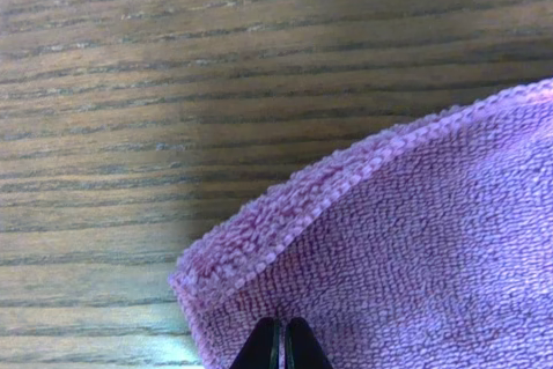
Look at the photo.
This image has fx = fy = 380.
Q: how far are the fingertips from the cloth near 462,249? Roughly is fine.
around 5 cm
